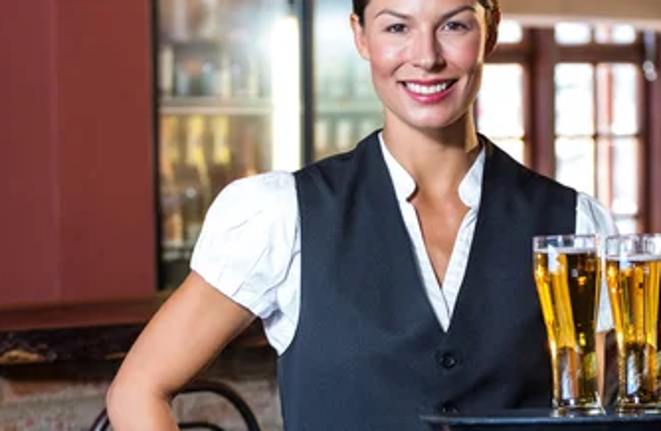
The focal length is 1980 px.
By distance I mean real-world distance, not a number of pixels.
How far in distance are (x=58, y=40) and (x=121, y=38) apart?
0.19m

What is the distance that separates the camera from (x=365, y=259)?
180 cm

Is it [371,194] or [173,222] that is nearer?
[371,194]

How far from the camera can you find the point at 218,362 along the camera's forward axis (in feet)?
11.7

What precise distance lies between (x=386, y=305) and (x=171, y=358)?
7.9 inches

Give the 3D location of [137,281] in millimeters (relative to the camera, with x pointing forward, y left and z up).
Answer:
(5387, 526, -181)

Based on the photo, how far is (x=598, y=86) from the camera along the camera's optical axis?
7.91 m

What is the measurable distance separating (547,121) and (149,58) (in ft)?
8.38

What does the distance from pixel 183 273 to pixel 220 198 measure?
13.8ft

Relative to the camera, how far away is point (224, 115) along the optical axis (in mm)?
6055

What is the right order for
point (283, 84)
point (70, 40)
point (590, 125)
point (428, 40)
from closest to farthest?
point (428, 40) → point (70, 40) → point (283, 84) → point (590, 125)

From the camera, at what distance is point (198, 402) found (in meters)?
3.51

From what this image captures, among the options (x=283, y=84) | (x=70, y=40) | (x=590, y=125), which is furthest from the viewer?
(x=590, y=125)

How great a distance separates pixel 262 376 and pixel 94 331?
45 cm

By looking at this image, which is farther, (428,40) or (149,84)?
(149,84)

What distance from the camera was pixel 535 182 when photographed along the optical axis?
1886 millimetres

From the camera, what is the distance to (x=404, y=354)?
69.6 inches

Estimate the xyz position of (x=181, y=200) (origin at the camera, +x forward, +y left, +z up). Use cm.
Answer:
(596, 45, 4)

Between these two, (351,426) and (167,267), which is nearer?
(351,426)

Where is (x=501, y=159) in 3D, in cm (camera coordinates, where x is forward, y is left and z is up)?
(190, -16, 5)

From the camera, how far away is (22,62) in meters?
5.23

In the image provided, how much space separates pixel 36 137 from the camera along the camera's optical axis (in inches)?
206

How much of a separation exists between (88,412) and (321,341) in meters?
1.67
